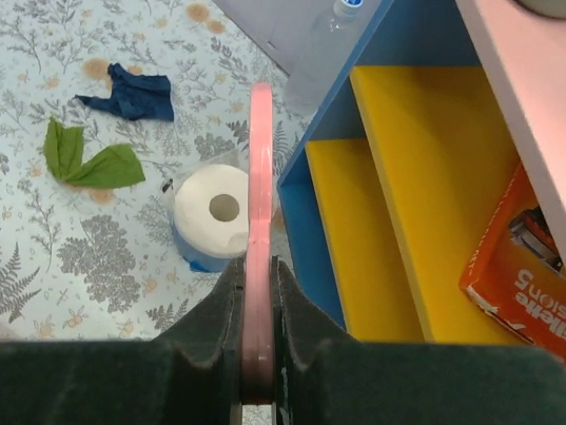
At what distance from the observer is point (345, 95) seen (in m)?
0.408

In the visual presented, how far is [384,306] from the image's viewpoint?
1.445 ft

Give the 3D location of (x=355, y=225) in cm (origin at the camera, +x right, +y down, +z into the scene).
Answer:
(8.1, 1.4, 46.7)

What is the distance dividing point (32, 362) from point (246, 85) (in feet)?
2.213

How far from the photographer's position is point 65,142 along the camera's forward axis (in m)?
0.554

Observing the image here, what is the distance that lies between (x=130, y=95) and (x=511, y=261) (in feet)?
1.691

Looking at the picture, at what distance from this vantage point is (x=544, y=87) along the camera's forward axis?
0.221m

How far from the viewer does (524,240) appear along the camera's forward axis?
32.2cm

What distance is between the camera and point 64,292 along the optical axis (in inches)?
19.43

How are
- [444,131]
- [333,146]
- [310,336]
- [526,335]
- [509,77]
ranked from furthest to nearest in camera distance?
[333,146] → [444,131] → [526,335] → [509,77] → [310,336]

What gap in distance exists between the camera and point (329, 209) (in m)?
0.467

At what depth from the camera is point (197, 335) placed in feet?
0.261

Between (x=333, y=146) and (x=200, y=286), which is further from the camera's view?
(x=200, y=286)

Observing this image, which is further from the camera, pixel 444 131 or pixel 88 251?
pixel 88 251

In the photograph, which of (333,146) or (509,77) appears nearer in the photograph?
(509,77)

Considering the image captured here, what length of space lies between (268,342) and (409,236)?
0.801 feet

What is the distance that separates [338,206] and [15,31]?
1.805 feet

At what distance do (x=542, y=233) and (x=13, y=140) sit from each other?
2.023 ft

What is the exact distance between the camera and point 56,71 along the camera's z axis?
1.947 ft

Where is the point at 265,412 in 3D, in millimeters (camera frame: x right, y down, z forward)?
(-22, 248, 508)

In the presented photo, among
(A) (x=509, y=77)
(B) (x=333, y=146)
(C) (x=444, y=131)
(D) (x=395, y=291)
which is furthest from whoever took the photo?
(B) (x=333, y=146)

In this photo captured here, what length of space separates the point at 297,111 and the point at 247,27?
0.584 feet

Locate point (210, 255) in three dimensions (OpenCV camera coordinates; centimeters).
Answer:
(-8.3, 4.9, 46.7)
